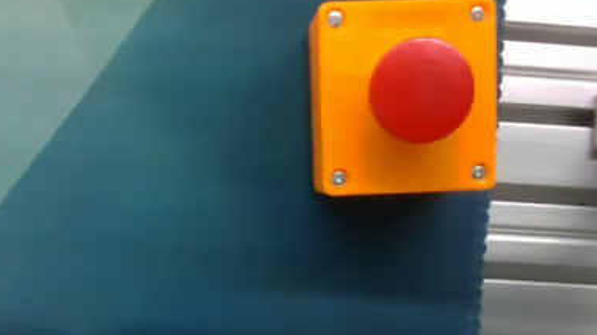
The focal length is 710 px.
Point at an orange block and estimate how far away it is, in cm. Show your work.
Pixel: (403, 52)
Endpoints: (401, 1), (408, 191)
Span in pixels = sqrt((408 - 401)^2 + (191 - 1)^2) = 190 px
True span: about 7.7 cm
Depth = focal length * true span / span in pixels = 710 * 7.7 / 190 = 28.8 cm
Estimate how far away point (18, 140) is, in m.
0.346
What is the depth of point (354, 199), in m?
0.356
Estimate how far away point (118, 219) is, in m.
0.351
